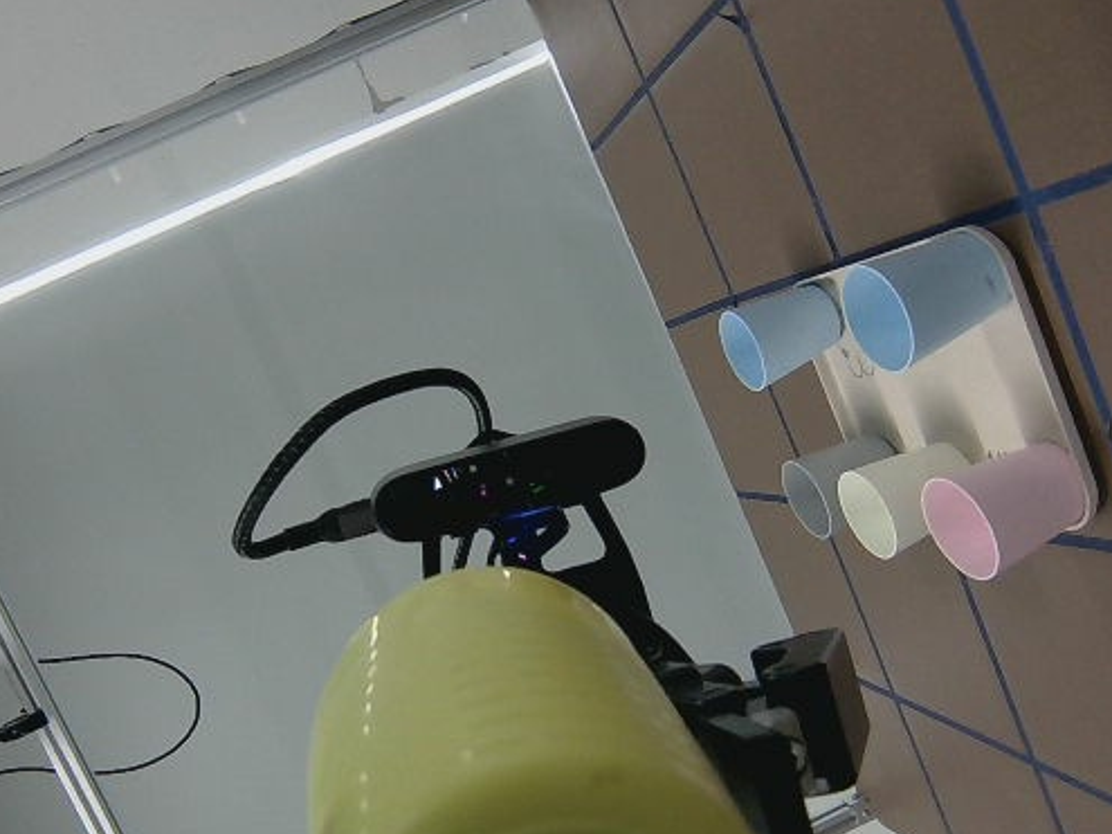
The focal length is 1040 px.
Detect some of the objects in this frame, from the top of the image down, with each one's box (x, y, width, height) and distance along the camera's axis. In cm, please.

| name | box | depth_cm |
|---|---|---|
| white tray | [813, 227, 286, 304] | 74.4 |
| blue cup | [842, 229, 171, 144] | 65.6 |
| blue cup | [719, 283, 123, 108] | 89.6 |
| gray cup | [782, 436, 112, 104] | 98.2 |
| pink cup | [921, 443, 171, 137] | 67.4 |

